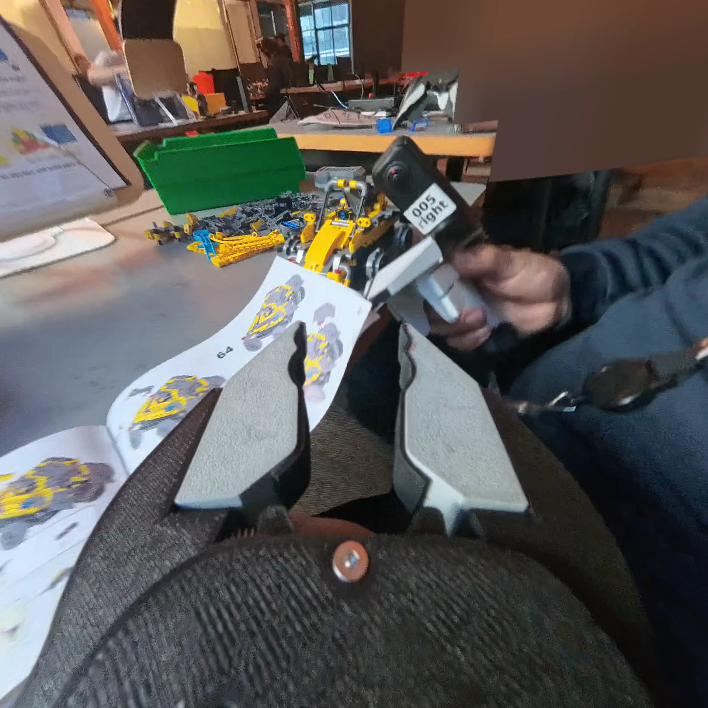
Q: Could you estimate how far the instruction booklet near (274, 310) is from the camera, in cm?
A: Looks like 28.3 cm.
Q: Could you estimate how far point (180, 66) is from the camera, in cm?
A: Looks like 167.5 cm.
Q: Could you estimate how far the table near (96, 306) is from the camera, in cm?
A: Looks like 34.0 cm.
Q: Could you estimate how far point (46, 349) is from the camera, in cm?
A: Looks like 28.5 cm.
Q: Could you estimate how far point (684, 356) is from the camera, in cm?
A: Looks like 14.7 cm.
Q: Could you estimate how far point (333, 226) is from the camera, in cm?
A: Looks like 33.6 cm.
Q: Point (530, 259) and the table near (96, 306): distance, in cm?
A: Roughly 44.9 cm.
